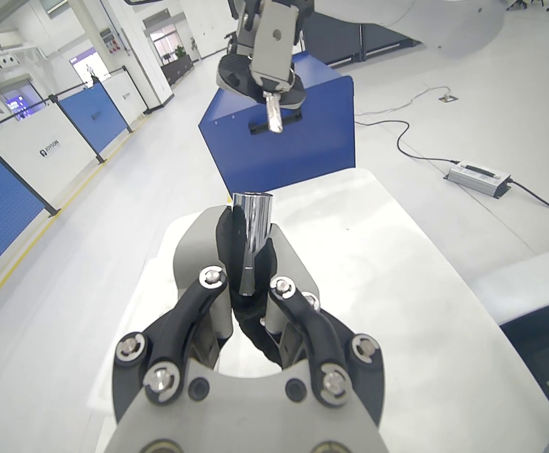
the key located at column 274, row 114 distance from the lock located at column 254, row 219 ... 7 centimeters
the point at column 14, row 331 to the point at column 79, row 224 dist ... 120 centimeters
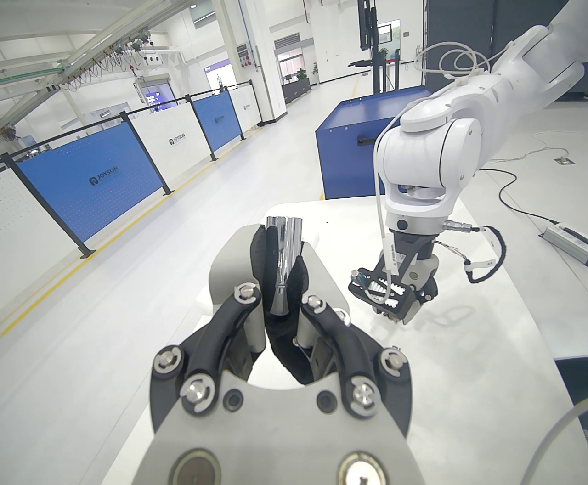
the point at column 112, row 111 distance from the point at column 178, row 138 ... 330 centimeters
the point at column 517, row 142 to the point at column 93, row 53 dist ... 784 centimeters
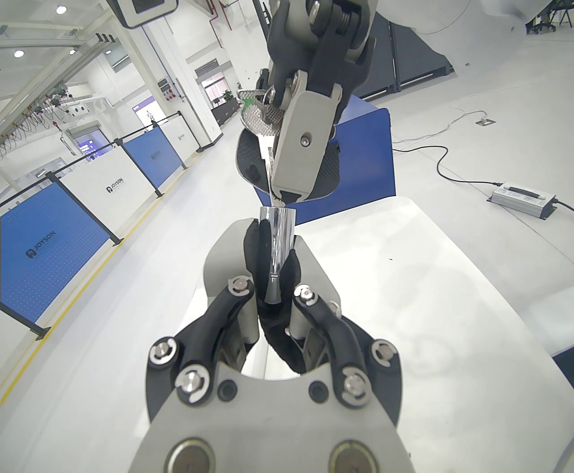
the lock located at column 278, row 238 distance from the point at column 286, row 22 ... 9 centimeters
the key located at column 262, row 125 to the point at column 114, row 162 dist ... 433 centimeters
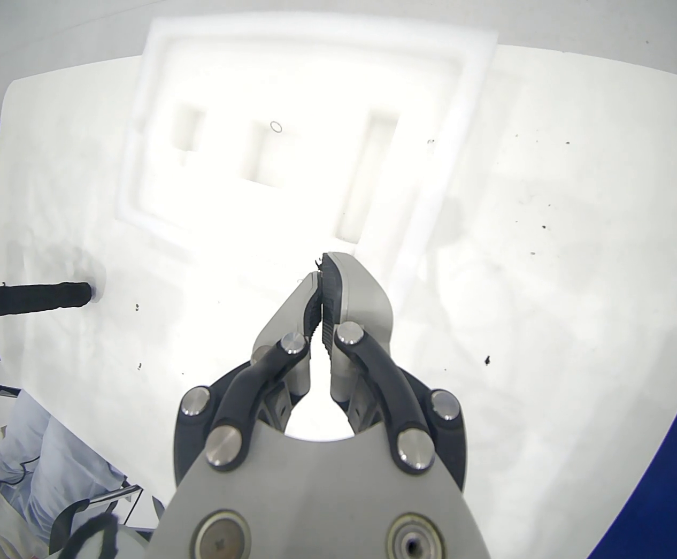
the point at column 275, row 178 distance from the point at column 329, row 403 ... 22 centimeters
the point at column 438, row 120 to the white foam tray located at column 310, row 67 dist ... 11 centimeters
